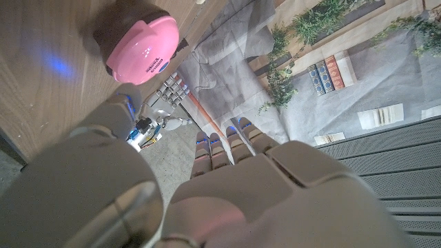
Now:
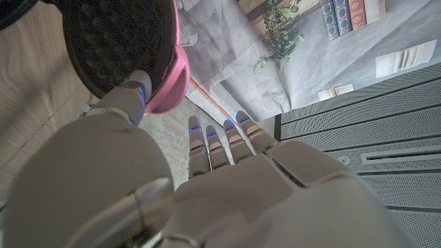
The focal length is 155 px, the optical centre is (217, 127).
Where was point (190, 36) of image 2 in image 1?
[210, 81]
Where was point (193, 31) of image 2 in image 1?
[213, 78]
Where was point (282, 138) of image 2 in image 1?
hidden
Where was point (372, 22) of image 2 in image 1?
[348, 86]
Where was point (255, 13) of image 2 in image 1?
[260, 71]
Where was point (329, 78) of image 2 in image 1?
[322, 125]
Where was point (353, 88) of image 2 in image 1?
[344, 136]
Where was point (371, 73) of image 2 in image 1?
[356, 124]
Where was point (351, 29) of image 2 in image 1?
[333, 89]
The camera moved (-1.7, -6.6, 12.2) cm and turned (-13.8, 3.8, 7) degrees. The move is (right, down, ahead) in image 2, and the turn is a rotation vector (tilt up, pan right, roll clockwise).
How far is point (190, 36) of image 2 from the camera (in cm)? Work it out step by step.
Match in image 1: (210, 81)
Lens distortion: small, but non-square pixels can throw off triangulation
Estimated depth: about 70.1 cm
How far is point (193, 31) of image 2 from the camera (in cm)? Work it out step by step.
Match in image 1: (213, 78)
Lens distortion: small, but non-square pixels can throw off triangulation
Estimated depth: about 68.0 cm
